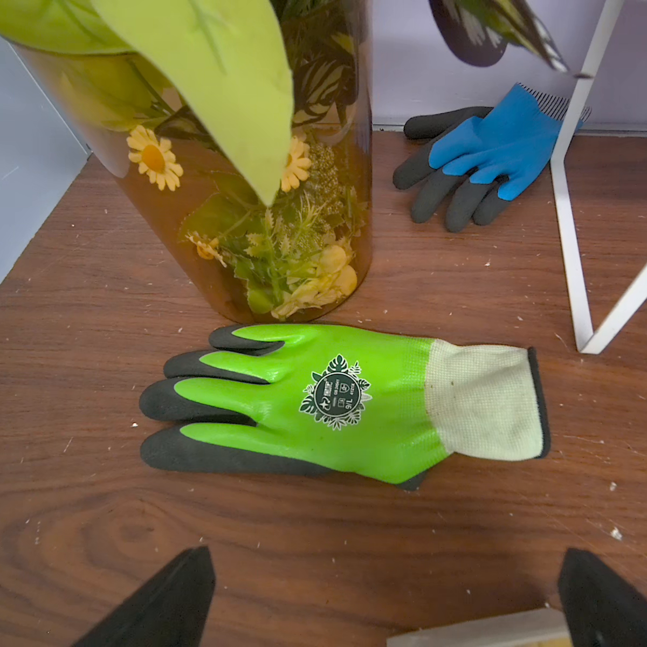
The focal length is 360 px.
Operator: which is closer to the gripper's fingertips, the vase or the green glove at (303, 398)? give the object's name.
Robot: green glove
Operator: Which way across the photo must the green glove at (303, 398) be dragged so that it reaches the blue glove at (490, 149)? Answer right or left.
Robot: right
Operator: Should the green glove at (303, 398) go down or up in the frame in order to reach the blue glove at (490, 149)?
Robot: up
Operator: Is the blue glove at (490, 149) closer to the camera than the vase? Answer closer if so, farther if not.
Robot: farther
